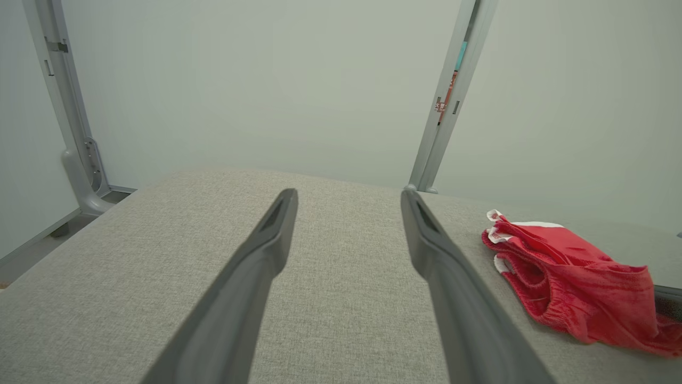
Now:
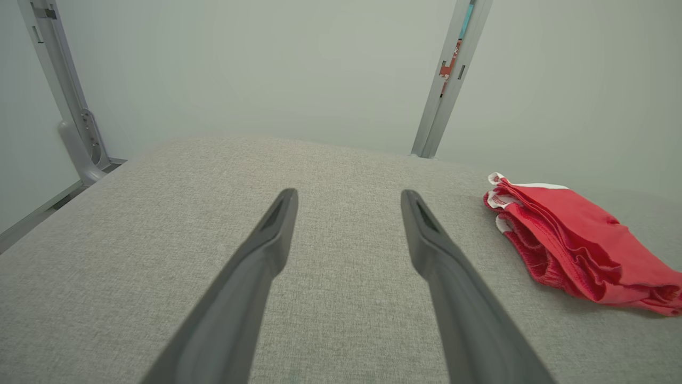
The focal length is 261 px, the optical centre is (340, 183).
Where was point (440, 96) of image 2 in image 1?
[435, 130]
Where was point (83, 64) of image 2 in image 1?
[90, 95]
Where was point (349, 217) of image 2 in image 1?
[348, 258]
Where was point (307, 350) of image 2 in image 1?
out of view
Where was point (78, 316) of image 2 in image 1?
[76, 364]
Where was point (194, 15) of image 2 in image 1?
[201, 53]
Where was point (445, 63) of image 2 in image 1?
[440, 98]
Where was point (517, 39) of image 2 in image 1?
[507, 77]
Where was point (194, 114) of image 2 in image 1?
[196, 145]
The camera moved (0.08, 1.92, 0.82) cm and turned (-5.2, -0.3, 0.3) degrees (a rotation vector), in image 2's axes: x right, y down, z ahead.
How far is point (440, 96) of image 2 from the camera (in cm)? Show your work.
Match in image 1: (435, 130)
Lens distortion: small
Corrected for the turn = (435, 130) rotated by (5.2, 0.3, -0.3) degrees = (438, 104)
Parallax in y = 104 - 96 = 8 px, too small to triangulate
Depth ≈ 69.9 cm
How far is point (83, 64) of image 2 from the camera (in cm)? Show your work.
Match in image 1: (90, 95)
Lens distortion: too large to triangulate
Depth ≈ 69.0 cm
